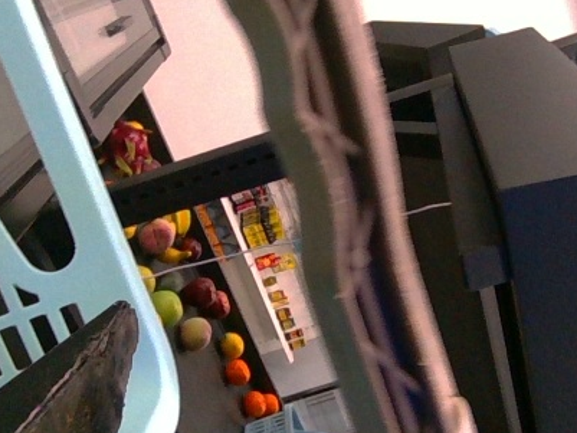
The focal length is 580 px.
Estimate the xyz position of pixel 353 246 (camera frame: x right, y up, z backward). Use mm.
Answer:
(10, -5, -88)

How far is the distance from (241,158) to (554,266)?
0.46 meters

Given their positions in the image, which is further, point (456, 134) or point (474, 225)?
point (456, 134)

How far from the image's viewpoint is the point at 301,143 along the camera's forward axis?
8.6 centimetres

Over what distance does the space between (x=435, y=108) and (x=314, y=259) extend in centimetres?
57.2

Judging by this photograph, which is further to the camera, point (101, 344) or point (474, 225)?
point (474, 225)

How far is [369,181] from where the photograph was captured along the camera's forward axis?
3.52 inches

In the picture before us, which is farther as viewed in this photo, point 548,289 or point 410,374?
point 548,289

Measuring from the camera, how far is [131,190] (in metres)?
0.75

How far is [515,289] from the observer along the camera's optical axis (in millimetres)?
364

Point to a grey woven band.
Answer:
[317, 186]

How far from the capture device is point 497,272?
1.194ft

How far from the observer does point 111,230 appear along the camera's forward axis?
283 mm

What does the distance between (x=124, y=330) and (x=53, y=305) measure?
0.21 metres

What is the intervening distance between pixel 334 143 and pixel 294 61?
14 mm

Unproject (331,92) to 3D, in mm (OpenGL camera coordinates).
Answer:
(7, 19, -87)

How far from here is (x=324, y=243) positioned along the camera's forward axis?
0.09 metres

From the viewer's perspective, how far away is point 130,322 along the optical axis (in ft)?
0.33
